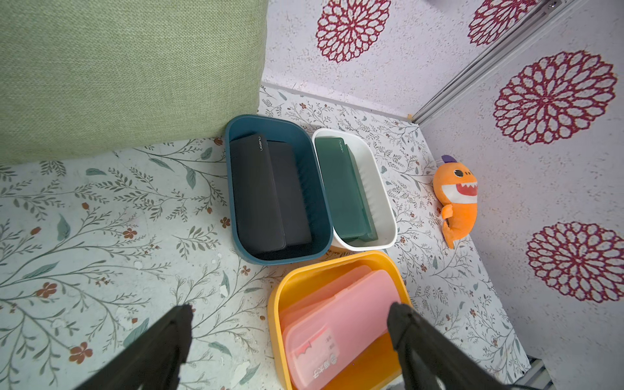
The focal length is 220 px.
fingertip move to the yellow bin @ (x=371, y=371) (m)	0.108 right; 0.268 down; 0.109 forward
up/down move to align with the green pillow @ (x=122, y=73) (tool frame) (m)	0.089 up
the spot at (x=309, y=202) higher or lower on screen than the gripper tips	higher
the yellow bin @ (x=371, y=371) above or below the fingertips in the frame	below
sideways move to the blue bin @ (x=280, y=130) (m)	0.031 left
